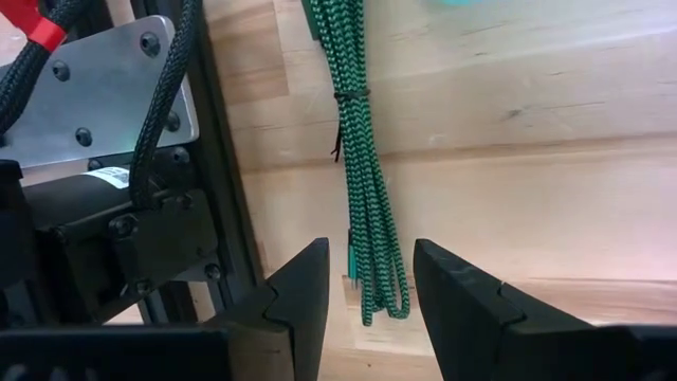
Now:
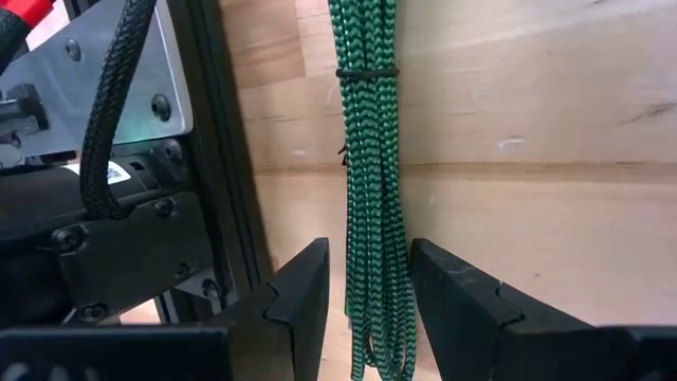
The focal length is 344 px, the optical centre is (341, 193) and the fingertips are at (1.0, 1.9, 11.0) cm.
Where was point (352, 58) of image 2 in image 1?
[346, 84]
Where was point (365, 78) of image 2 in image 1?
[355, 97]
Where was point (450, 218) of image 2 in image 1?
[404, 192]
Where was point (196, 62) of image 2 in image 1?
[198, 84]
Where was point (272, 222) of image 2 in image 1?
[258, 213]
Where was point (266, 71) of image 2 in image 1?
[253, 91]
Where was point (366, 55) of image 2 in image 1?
[352, 81]
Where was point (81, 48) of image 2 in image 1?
[71, 69]
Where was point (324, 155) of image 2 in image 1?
[306, 153]
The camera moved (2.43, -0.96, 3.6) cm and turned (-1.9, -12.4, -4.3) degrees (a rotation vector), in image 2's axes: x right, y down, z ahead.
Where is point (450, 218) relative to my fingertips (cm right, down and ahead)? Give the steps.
Match in image 1: (404, 192)
Lens distortion: small
With the camera's turn undone = (404, 192) rotated by (1.9, 12.4, 4.3) degrees = (486, 188)
Shift in x = 486 − 450 = 36 px
Pixels from centre = 486 − 341 = 145 px
Depth = (focal length × move right − pixels from centre × move ahead) / shift = (344 × 2.43 − 145 × 3.6) / 36 = (835.92 − 522) / 36 = 313.92 / 36 = 8.7 cm
Right of the camera = (x − centre x) × depth / focal length = (450 − 341) × 8.7 / 344 = 2.8 cm
Down from the camera = (y − centre y) × depth / focal length = (218 − 193) × 8.7 / 344 = 0.6 cm
From the fingertips = (right, down, depth) − fingertips = (2.8, 0.6, 8.7) − (1.0, 1.9, 11.0) = (1.8, -1.3, -2.3) cm
Would the fingertips close on that exact spot? no
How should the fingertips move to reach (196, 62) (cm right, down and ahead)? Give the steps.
Match in image 1: (198, 84)
Lens distortion: small
With the camera's turn undone = (198, 84) rotated by (1.9, 12.4, 4.3) degrees = (286, 71)
Shift in x = 286 − 196 = 90 px
Pixels from centre = 286 − 341 = -55 px
Depth = (focal length × move right − pixels from centre × move ahead) / shift = (344 × 2.43 − (-55) × 3.6) / 90 = (835.92 − (-198)) / 90 = 1033.92 / 90 = 11.5 cm
Right of the camera = (x − centre x) × depth / focal length = (196 − 341) × 11.5 / 344 = -4.8 cm
Down from the camera = (y − centre y) × depth / focal length = (62 − 193) × 11.5 / 344 = -4.4 cm
From the fingertips = (right, down, depth) − fingertips = (-4.8, -4.4, 11.5) − (1.0, 1.9, 11.0) = (-5.8, -6.3, 0.5) cm
Would the fingertips close on that exact spot? no
